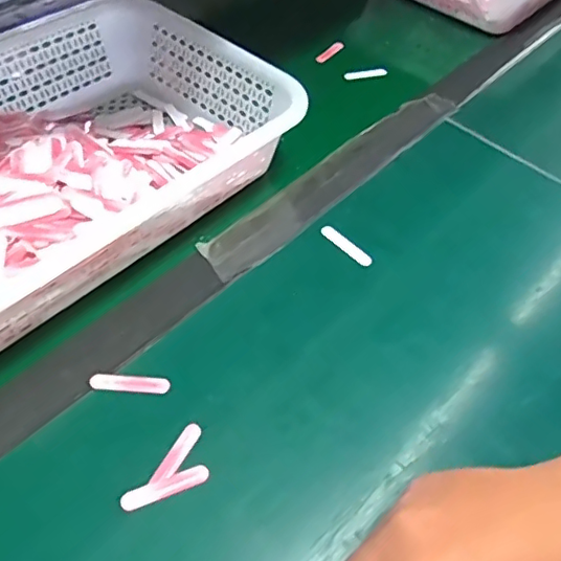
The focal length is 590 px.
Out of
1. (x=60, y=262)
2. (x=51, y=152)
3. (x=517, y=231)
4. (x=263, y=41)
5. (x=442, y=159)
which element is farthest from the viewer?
(x=263, y=41)

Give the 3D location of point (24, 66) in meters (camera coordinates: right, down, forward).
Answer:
(-0.240, -0.201, 0.550)

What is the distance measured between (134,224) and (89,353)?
0.10 metres

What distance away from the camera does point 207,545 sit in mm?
352

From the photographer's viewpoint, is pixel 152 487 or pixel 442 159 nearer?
pixel 152 487

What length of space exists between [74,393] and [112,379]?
2.4 cm

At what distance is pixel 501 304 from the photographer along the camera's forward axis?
47.1 cm

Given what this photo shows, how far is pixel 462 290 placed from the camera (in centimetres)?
47.6

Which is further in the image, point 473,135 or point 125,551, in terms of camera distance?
point 473,135

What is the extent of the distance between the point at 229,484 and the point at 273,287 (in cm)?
15.0

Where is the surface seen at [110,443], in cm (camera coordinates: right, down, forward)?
(-10.4, 9.9, 37.5)

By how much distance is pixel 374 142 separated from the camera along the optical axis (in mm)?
585

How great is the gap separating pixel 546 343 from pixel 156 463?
29.3cm

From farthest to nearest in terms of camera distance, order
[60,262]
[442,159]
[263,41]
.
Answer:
[263,41] → [442,159] → [60,262]

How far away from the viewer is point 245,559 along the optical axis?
1.144ft

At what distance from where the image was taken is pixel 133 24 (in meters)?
0.59

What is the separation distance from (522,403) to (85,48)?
1.669 feet

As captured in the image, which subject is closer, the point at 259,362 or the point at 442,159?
the point at 259,362

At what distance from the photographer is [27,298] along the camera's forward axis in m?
0.39

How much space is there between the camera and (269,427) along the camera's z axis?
1.293 feet

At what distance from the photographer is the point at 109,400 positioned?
39.3 cm

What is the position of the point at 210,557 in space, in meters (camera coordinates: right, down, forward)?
(-0.039, 0.156, 0.349)

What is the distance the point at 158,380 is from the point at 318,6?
732 millimetres
